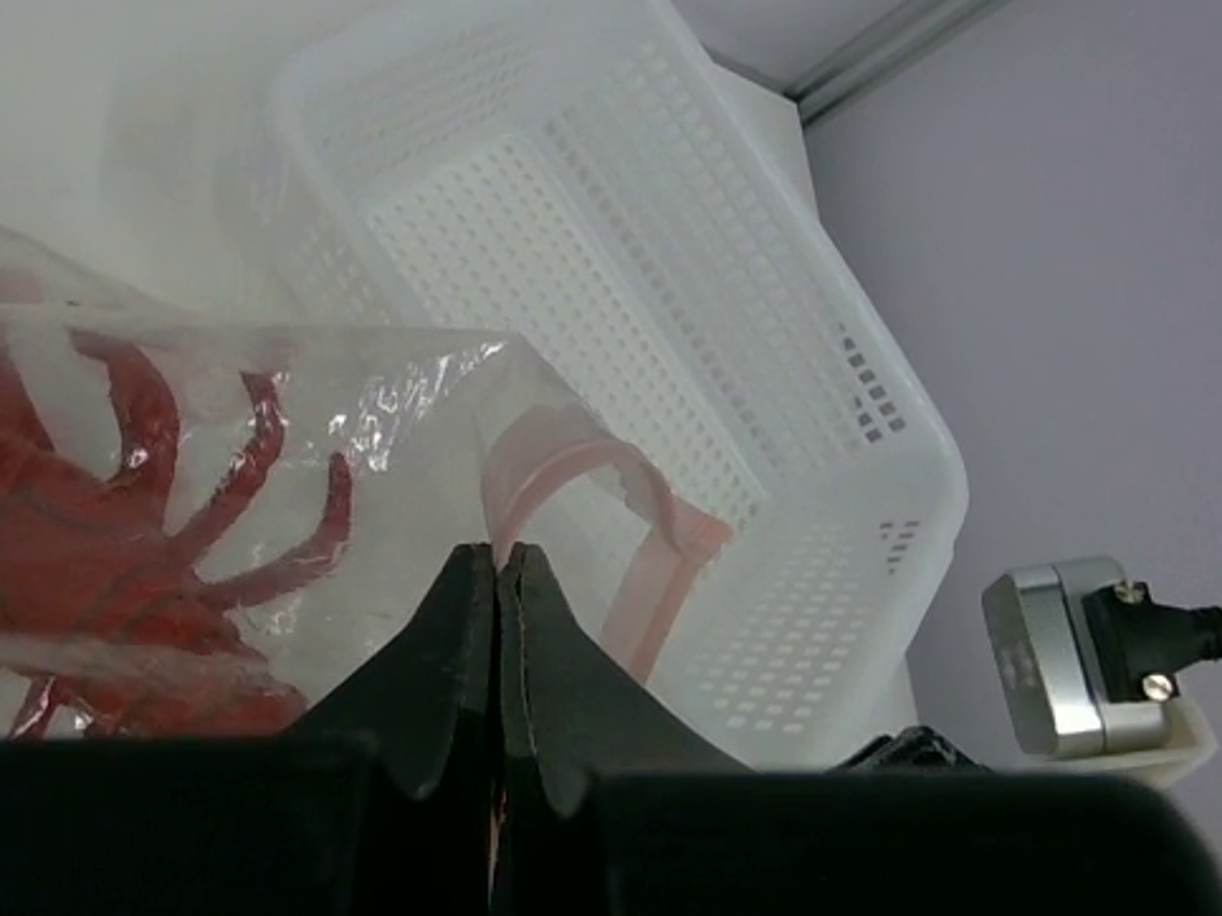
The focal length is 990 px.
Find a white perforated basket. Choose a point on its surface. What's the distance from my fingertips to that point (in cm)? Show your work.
Where the fingertips would meet: pixel (497, 572), depth ≈ 14.9 cm
White perforated basket: pixel (509, 153), depth ≈ 54.7 cm
Forward = object depth − fingertip depth = 54.7 − 14.9 = 39.8 cm
Right of the fingertips ≈ 0.9 cm
Down from the fingertips ≈ -18.0 cm
Straight-line distance = √(forward² + right² + down²) = √(39.8² + 0.9² + (-18.0)²) = 43.7 cm
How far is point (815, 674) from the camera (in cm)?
43.6
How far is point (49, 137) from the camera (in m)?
0.402
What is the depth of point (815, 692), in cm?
42.6
